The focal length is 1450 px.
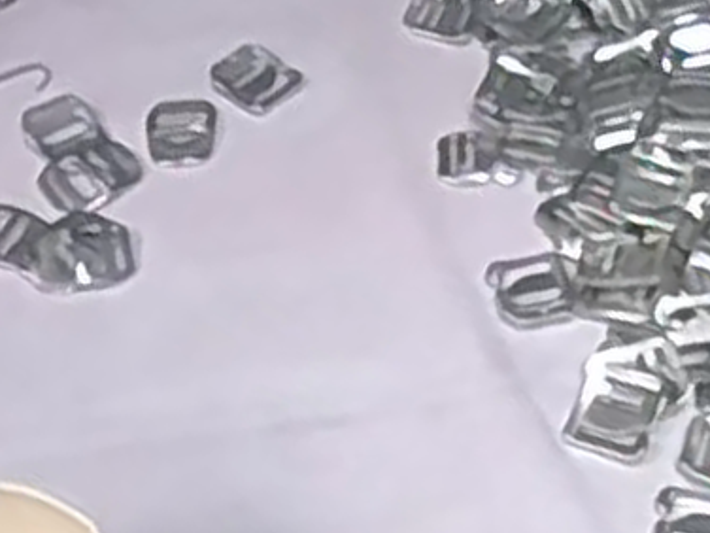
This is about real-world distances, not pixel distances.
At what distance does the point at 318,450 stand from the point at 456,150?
15.6cm

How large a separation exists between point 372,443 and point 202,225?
129 millimetres

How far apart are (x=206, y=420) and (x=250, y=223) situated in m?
0.098

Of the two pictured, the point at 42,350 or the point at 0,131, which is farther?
the point at 0,131

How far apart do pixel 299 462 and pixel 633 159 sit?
17.8 centimetres

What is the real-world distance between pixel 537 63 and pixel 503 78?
2.3 centimetres

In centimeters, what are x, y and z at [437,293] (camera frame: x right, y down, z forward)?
(3.2, 1.1, 56.5)

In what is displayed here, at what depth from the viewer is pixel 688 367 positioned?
52.0cm

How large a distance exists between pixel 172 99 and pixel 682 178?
0.735 ft

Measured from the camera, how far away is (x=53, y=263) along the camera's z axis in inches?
22.83

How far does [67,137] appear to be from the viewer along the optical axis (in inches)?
24.64

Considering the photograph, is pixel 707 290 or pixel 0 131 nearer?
pixel 707 290

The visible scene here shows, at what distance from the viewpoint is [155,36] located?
0.670 meters

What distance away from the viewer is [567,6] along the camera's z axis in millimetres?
649

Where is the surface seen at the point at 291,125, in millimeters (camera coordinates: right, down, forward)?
(-27, -60, 635)

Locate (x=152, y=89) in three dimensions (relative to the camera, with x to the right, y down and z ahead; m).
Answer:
(-0.087, -0.076, 0.646)

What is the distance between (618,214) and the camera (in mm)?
566

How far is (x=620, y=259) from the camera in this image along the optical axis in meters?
0.560

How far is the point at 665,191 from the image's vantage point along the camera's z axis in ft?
1.853

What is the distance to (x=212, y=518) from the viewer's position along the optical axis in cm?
50.6
